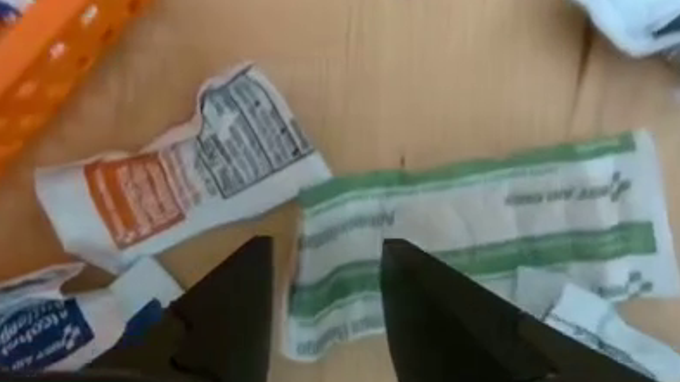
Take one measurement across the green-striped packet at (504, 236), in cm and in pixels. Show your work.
True size: about 7.5 cm
Endpoints: (297, 273), (665, 209)
Size in pixels = sqrt((665 - 297)^2 + (273 - 209)^2) = 374 px
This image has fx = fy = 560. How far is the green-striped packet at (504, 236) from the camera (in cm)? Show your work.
Distance from the camera = focal length * true size / size in pixels = 560 * 7.5 / 374 = 11.2 cm
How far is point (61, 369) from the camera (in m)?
0.107
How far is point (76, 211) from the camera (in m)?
0.110
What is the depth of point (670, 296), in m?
0.110
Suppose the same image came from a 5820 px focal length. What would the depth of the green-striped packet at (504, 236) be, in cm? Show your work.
Distance from the camera = focal length * true size / size in pixels = 5820 * 7.5 / 374 = 116.7 cm
